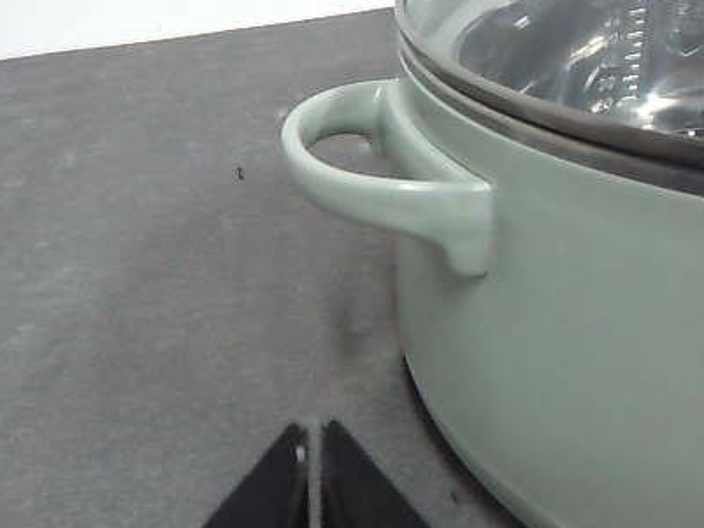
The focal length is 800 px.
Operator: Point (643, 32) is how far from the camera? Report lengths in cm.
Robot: about 31.6 cm
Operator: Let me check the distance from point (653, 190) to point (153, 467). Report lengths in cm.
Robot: about 20.6 cm
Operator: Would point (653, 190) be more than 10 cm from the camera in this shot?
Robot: yes
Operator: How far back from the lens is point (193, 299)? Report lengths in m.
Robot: about 0.370 m
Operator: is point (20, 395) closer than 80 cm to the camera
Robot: yes
